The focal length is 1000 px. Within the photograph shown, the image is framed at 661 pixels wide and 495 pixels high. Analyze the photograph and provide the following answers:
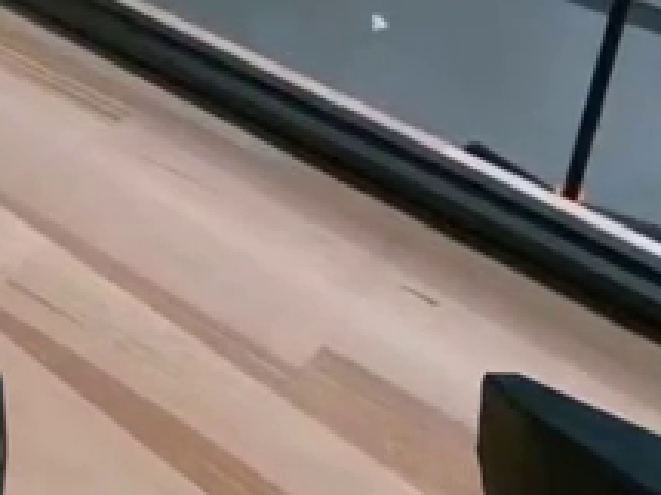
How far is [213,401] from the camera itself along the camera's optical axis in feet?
1.15

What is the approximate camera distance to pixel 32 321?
0.37m

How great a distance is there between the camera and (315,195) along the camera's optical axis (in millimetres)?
415

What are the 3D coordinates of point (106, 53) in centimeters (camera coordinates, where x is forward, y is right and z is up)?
(47.3, -10.9, 9.4)

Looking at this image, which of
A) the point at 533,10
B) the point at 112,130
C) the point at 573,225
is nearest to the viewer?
the point at 573,225

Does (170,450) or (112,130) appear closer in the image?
(170,450)

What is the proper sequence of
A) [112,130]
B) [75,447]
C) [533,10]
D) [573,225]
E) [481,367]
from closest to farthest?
1. [75,447]
2. [481,367]
3. [573,225]
4. [112,130]
5. [533,10]

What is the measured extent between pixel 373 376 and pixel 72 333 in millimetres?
112

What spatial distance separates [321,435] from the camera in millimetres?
342

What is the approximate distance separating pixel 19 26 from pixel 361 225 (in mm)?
216

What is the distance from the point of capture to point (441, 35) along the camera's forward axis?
1969mm

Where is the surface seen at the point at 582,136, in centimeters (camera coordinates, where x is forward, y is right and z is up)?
(139.5, 32.6, 14.7)

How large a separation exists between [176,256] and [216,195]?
0.120ft

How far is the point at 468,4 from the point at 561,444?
6.605 ft

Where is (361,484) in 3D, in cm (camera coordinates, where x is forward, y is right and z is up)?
(33.1, 0.9, -7.7)

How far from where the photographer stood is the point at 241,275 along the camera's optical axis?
1.269ft

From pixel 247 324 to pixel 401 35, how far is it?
5.467ft

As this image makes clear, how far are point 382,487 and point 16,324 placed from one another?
14.9 cm

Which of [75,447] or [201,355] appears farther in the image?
[201,355]

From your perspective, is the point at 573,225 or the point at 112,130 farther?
the point at 112,130

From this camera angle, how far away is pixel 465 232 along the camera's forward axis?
1.321ft

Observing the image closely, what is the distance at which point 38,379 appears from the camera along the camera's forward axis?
0.35 meters

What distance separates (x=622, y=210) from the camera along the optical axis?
166.8cm
